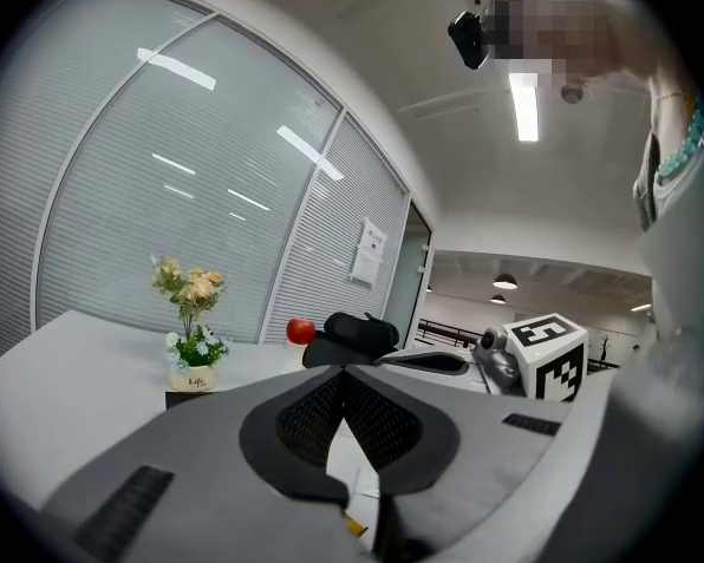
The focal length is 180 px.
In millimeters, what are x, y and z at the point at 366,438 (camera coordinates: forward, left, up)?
(78, -9, -84)

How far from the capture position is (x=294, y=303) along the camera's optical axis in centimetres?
99.2

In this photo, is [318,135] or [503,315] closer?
[318,135]

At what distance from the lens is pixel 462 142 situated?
187.3cm

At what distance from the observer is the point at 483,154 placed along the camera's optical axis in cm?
192.0

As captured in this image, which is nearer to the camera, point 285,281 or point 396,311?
point 285,281

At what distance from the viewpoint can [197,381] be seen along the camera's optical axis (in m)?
0.34

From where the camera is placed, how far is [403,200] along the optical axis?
175.9cm

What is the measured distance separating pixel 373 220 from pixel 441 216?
1.75 meters

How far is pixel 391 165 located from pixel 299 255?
4.119ft

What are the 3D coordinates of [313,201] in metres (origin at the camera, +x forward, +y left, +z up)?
(0.977, 0.224, 0.474)

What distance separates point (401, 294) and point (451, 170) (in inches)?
89.25

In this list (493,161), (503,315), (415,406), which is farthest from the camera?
(503,315)

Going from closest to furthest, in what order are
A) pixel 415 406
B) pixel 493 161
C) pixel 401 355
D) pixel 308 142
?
pixel 415 406
pixel 401 355
pixel 308 142
pixel 493 161

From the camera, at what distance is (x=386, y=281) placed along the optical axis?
1.68 meters

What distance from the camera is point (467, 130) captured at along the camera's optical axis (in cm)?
166.2

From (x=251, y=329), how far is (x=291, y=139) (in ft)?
3.46

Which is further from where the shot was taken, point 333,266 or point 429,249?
point 429,249

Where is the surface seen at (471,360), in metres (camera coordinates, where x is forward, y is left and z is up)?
(0.162, -0.127, -0.084)

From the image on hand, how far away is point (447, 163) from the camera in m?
2.36

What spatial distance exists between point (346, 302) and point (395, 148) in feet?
5.16

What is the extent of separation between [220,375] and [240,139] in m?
1.00

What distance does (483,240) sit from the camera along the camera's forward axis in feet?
7.05
